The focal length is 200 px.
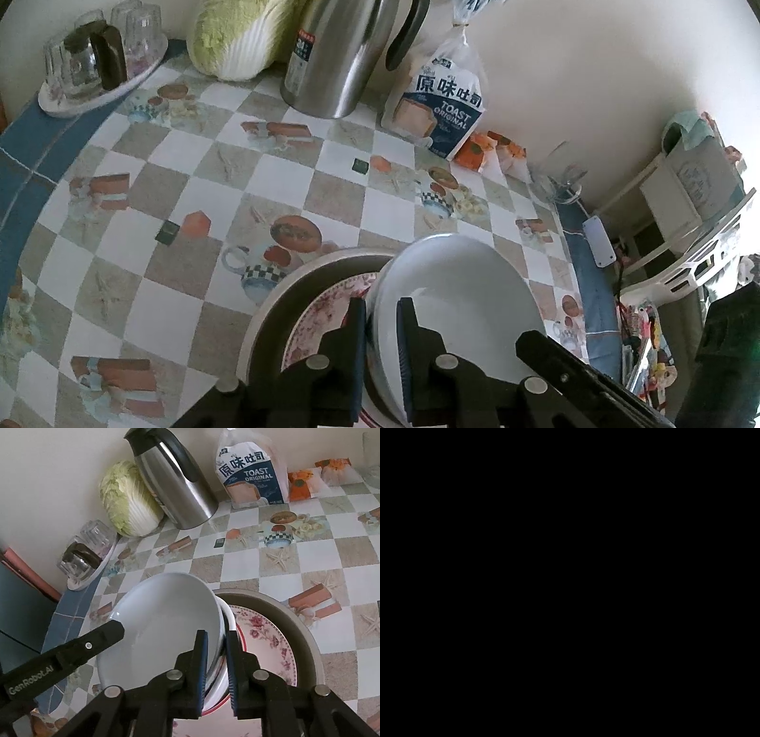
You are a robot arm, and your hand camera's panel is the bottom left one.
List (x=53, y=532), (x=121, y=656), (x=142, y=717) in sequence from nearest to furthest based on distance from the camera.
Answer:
(x=142, y=717) → (x=121, y=656) → (x=53, y=532)

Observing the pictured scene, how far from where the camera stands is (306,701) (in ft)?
0.191

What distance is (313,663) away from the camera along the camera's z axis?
0.149m

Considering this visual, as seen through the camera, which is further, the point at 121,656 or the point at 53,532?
the point at 53,532

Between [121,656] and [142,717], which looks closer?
[142,717]

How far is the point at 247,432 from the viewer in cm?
29.5

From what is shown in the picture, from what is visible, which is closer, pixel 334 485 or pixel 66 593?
pixel 334 485

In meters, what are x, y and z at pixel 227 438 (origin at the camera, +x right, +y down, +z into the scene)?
(0.065, -0.279, 0.310)

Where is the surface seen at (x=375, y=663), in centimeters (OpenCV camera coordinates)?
(21.4, 9.8, 14.5)

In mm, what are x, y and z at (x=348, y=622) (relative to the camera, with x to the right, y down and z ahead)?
(198, 52, 191)

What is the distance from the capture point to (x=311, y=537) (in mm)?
286

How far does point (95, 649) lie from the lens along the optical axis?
0.449 ft

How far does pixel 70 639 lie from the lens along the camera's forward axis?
1.593ft

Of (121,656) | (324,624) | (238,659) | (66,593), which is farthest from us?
(66,593)

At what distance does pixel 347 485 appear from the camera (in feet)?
0.990

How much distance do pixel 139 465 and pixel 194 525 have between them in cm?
19.3

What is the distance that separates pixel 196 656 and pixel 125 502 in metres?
0.449

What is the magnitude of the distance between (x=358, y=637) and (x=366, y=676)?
5.2cm

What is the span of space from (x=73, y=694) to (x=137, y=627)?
14.52 inches

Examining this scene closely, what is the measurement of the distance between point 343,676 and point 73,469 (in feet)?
2.748

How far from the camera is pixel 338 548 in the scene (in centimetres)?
25.0

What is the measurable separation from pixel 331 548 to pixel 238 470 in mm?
221

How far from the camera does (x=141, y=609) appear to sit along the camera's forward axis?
0.184 meters
